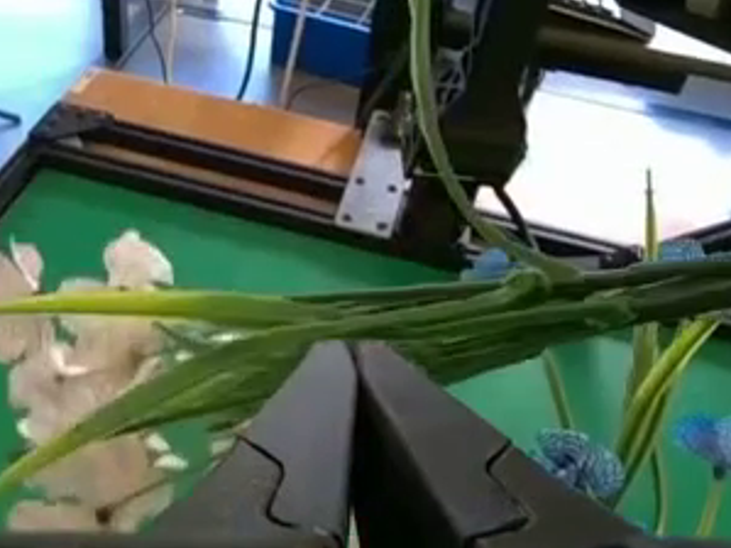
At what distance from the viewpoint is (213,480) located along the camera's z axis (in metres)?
0.068

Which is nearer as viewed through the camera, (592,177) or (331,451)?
(331,451)

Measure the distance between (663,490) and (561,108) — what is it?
230.5cm

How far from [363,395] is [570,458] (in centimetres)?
18.8

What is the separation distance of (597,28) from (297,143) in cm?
40.3

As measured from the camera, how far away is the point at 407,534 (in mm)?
75

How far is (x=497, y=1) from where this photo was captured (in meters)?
0.523

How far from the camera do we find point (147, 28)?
8.508ft

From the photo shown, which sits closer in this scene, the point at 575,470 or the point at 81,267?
the point at 575,470

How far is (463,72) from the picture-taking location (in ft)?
1.941

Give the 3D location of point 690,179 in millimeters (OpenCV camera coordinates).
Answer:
(986, -291, 2531)

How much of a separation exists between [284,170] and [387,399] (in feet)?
2.222

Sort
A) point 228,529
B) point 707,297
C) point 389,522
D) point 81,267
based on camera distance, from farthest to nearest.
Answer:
point 81,267, point 707,297, point 389,522, point 228,529

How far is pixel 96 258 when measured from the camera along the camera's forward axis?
644 millimetres

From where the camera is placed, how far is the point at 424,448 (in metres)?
0.074

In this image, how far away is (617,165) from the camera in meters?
2.520

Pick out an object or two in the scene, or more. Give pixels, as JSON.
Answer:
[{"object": "thin green stem", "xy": [221, 316]}]

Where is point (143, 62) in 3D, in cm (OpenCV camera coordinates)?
(-71.7, -68.0, 245.9)
